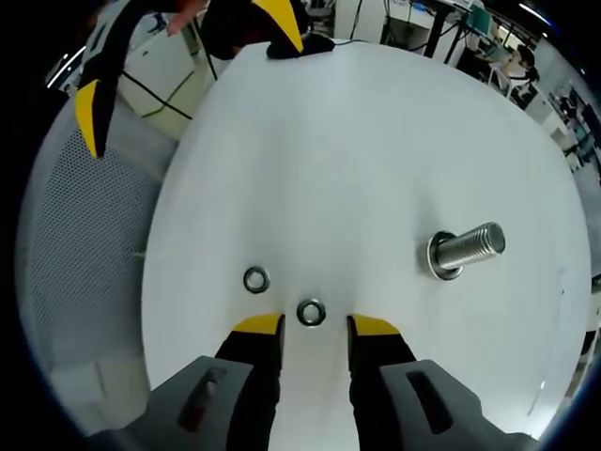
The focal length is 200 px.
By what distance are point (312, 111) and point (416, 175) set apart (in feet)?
0.383

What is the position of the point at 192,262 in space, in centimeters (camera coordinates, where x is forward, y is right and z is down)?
(13.5, -8.8, 2.5)

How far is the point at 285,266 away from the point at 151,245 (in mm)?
127

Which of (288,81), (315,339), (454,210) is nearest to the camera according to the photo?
(315,339)

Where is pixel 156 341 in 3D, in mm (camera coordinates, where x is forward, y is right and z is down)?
(115, -131, 97)

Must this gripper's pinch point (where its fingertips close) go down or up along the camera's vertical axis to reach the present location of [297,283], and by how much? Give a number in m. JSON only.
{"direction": "up", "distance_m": 0.027}

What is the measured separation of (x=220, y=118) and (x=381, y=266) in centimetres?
21.3

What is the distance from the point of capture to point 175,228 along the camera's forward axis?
144 millimetres

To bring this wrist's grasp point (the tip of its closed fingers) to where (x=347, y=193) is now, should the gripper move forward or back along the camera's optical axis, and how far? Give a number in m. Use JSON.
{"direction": "forward", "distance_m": 0.021}

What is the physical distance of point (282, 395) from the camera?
0.344ft

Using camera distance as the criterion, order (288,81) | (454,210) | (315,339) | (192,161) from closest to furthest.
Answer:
(315,339), (454,210), (192,161), (288,81)

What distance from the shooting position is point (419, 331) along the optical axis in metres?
0.114

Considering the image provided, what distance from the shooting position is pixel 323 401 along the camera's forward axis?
0.102m

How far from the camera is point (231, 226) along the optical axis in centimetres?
14.2

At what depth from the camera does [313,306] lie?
0.124 metres

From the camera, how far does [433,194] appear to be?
144mm

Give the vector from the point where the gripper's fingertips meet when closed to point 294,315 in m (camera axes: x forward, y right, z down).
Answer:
(-0.003, -0.012, -0.006)

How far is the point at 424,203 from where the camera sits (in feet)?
0.465

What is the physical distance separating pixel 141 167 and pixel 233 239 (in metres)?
0.137

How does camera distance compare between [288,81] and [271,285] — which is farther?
[288,81]

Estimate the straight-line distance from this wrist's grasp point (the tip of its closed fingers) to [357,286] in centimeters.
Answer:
3.8

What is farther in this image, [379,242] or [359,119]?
[359,119]

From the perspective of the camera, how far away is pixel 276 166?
155mm

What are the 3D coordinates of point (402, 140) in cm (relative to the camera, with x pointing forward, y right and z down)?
(16.1, 9.0, -8.5)

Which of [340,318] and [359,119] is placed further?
[359,119]

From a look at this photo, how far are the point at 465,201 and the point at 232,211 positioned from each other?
8.03 inches

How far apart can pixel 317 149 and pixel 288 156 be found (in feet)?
0.083
